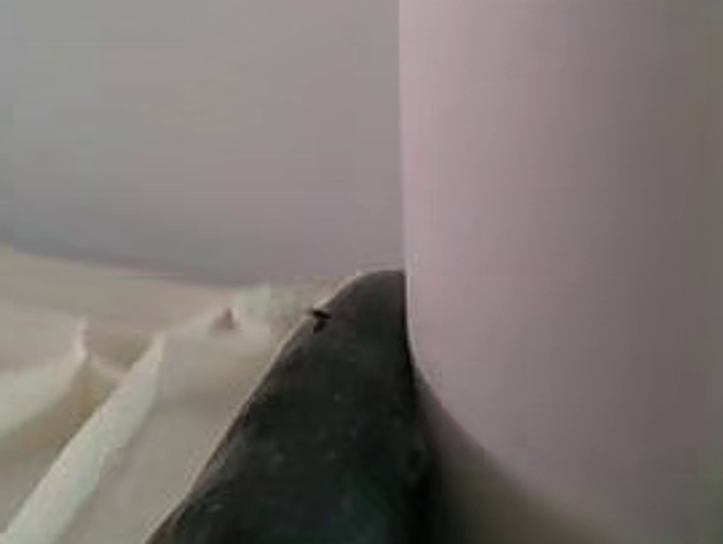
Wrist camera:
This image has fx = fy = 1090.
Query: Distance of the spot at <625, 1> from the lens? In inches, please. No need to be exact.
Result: 2 in, roughly.
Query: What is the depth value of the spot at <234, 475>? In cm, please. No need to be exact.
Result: Depth: 7 cm.
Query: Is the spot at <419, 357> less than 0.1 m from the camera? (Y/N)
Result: Y
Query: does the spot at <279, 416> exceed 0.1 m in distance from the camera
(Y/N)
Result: N
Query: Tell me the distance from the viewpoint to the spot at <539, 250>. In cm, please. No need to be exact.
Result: Roughly 7 cm.
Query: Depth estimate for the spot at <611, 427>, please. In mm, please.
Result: Depth: 66 mm.
